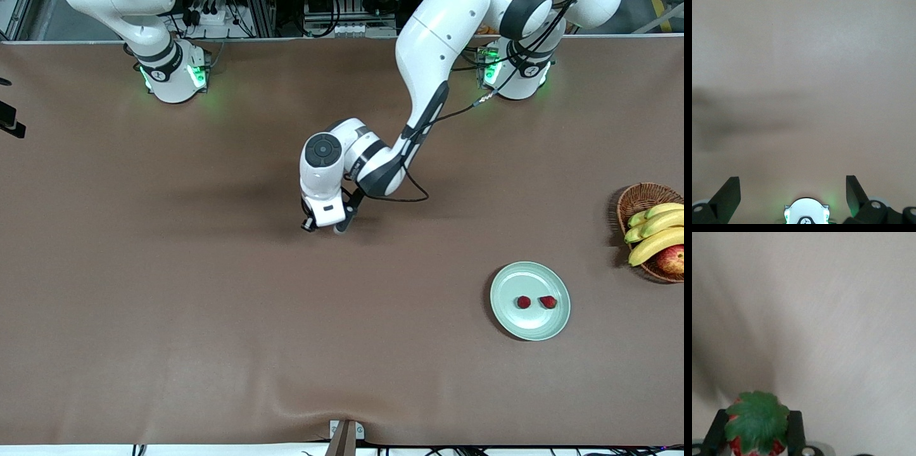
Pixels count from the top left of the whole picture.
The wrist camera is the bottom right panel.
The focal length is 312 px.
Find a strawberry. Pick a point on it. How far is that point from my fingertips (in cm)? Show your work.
Where the fingertips would meet: at (759, 440), depth ≈ 16.4 cm
Strawberry: at (755, 426), depth ≈ 13.3 cm
Forward = object depth − fingertip depth = 13.3 − 16.4 = -3.1 cm
Right of the fingertips ≈ 0.0 cm
Down from the fingertips ≈ -1.8 cm
Distance = √(forward² + right² + down²) = √((-3.1)² + 0.0² + (-1.8)²) = 3.6 cm
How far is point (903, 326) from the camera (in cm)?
17.2
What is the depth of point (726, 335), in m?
0.17
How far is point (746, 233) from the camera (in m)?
0.16
